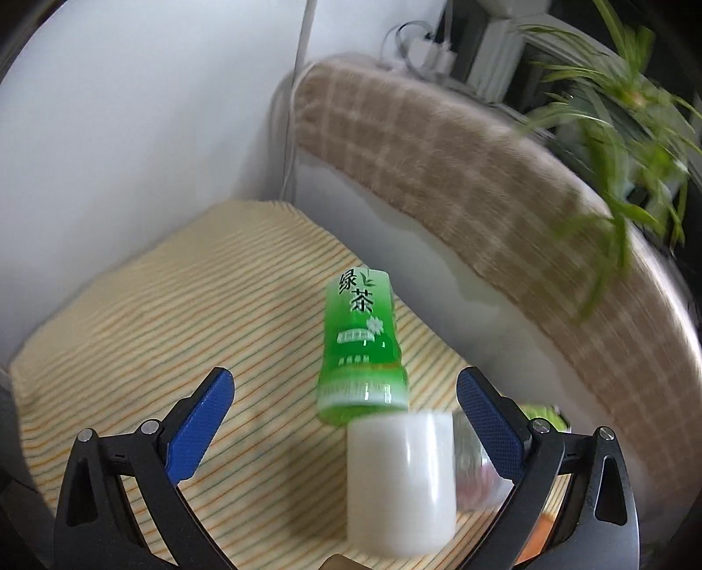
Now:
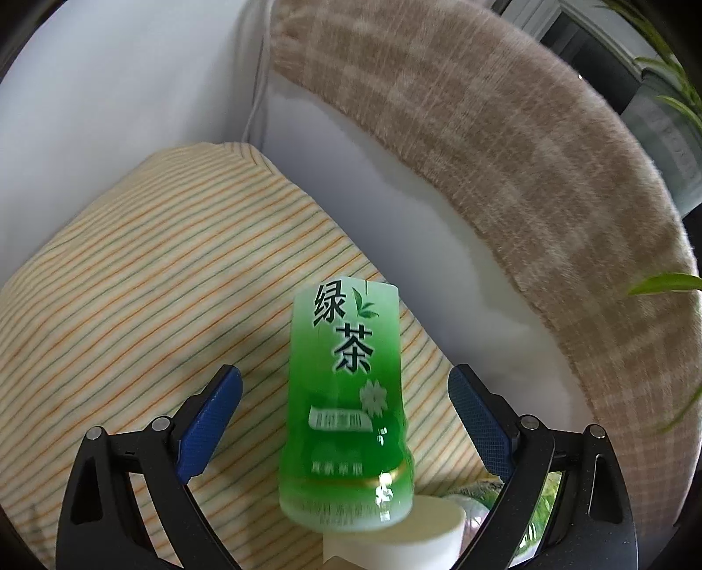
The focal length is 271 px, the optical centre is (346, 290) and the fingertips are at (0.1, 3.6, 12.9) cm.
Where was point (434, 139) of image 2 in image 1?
[406, 186]
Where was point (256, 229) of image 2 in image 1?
[299, 255]
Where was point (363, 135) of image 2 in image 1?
[364, 190]
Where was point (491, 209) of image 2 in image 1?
[448, 224]
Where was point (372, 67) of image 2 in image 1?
[364, 143]
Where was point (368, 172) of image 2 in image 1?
[370, 215]
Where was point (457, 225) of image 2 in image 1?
[432, 241]
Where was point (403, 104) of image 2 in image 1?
[385, 166]
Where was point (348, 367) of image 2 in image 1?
[359, 309]
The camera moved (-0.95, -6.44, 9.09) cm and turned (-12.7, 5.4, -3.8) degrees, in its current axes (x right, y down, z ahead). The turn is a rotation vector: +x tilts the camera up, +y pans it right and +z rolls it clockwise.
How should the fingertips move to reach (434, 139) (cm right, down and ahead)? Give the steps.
Same point in image 1: (406, 186)
Lens distortion: too large to triangulate
Estimated depth ≈ 15.9 cm
Right of the camera ≈ 6.1 cm
Down from the camera ≈ -10.5 cm
Offset = (right, down, depth) - fingertips = (6.1, -10.5, 15.9) - (0.1, 3.6, 12.9) = (6.0, -14.1, 3.0) cm
Is that point where the fingertips would close? no
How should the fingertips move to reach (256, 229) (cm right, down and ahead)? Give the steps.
Same point in image 1: (299, 255)
Lens distortion: small
Corrected for the turn = (299, 255) rotated by (12.7, -5.4, 3.8) degrees = (273, 185)
Shift in y = 185 - 229 = -44 px
Pixels from centre = 185 - 290 = -105 px
Depth = (focal length × move down - pixels from centre × move ahead) / shift = (271 × (-6.44) - (-105) × 9.09) / (-44) = (-1745.24 - (-954.45)) / (-44) = -790.79 / (-44) = 18.0 cm
Right of the camera ≈ -6.4 cm
Down from the camera ≈ -4.3 cm
Offset = (right, down, depth) - fingertips = (-6.4, -4.3, 18.0) - (0.1, 3.6, 12.9) = (-6.5, -7.9, 5.1) cm
Is that point where the fingertips would close? no
